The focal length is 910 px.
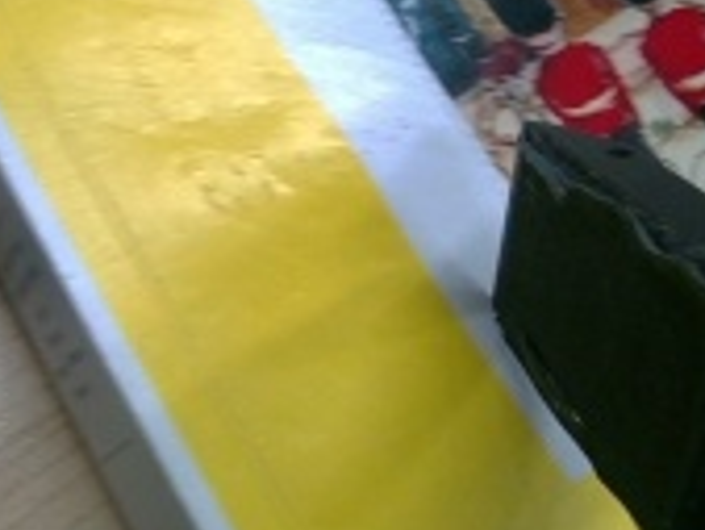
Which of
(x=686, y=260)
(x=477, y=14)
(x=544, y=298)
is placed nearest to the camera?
(x=686, y=260)

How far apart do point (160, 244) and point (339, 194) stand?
0.93 inches

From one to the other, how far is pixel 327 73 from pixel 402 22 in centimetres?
1.6

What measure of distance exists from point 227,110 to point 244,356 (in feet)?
0.097

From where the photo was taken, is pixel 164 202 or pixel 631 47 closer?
pixel 164 202

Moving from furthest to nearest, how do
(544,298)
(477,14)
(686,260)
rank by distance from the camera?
1. (477,14)
2. (544,298)
3. (686,260)

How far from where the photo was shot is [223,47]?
4.26 inches

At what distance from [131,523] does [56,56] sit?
5.4cm

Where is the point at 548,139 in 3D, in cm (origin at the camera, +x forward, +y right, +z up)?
(10.6, 2.1, 1.4)

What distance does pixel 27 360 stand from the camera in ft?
0.338

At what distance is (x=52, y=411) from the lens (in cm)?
10.2

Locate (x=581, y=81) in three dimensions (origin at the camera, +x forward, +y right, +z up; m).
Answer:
(0.141, 0.033, 0.027)

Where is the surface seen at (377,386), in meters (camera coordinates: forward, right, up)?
(0.103, 0.002, -0.013)

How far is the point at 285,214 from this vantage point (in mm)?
104

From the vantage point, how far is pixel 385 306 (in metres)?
0.107

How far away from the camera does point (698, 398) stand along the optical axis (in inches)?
3.13

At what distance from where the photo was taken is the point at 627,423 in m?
0.090

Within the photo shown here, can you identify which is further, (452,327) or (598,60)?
(598,60)

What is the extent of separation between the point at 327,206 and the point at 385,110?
0.057 feet

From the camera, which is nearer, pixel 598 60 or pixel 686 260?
pixel 686 260

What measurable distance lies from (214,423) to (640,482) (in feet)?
0.130

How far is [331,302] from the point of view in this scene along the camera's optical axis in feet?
0.339

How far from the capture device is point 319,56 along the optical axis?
0.115 m
